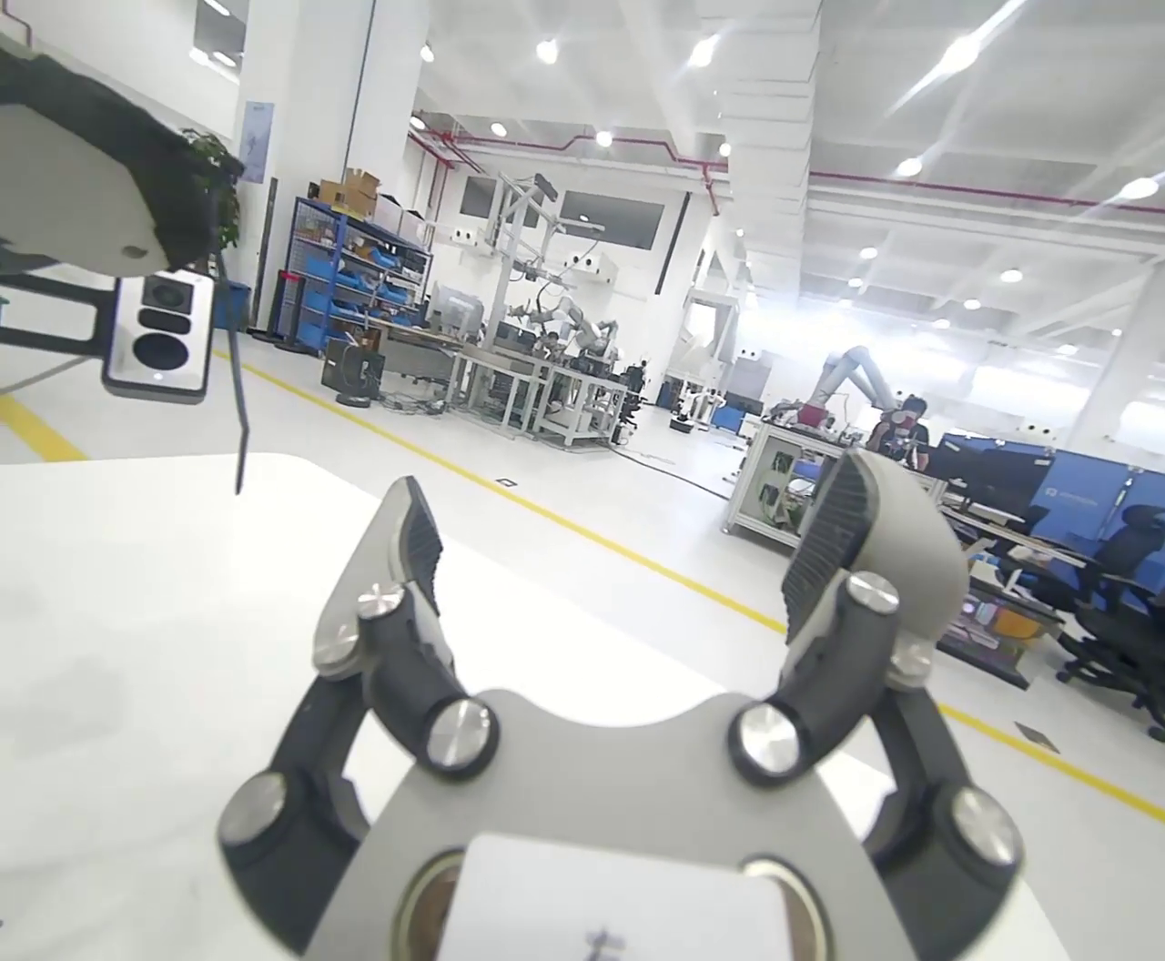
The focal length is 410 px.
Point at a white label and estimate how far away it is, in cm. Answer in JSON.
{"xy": [621, 901], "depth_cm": 4.1}
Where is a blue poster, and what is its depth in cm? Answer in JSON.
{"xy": [257, 136], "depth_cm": 383.4}
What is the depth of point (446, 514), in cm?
207.8
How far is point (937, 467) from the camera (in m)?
2.952
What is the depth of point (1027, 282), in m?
5.098
